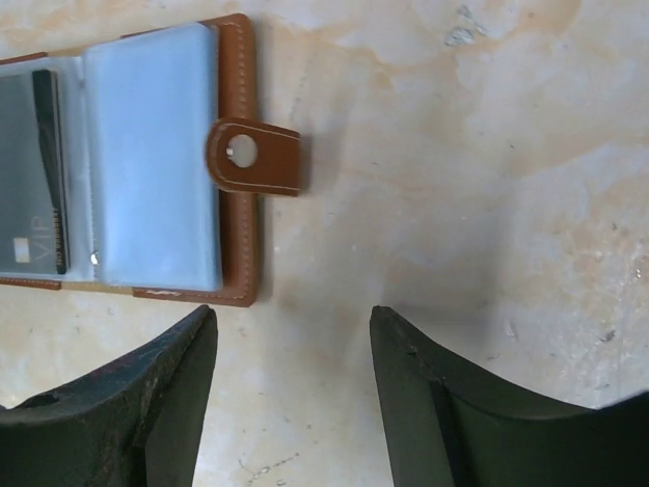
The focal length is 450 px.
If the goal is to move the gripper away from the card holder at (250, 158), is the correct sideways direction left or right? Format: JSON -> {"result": "right"}
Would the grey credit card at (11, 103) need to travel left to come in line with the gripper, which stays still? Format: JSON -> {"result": false}
